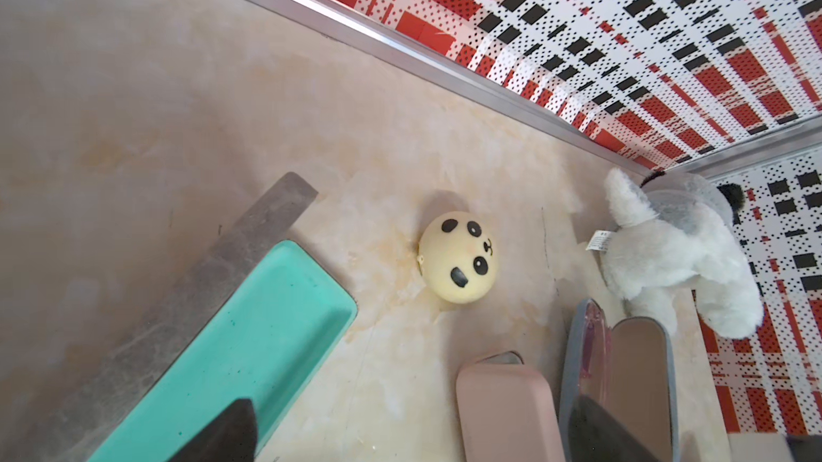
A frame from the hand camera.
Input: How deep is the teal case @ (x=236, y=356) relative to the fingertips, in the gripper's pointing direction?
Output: 8.2 centimeters
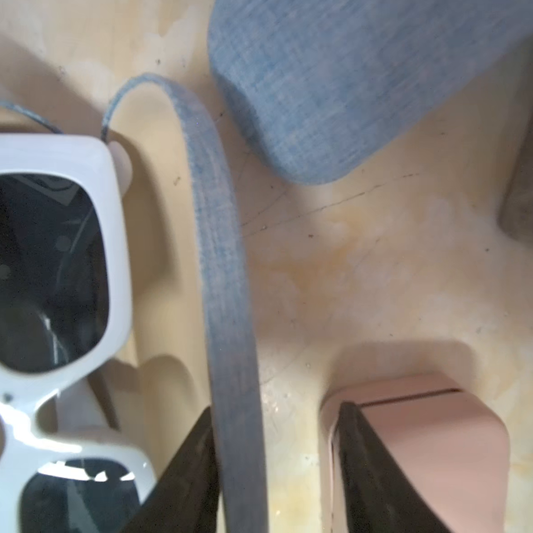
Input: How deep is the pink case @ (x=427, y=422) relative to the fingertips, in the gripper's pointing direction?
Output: 1.4 centimeters
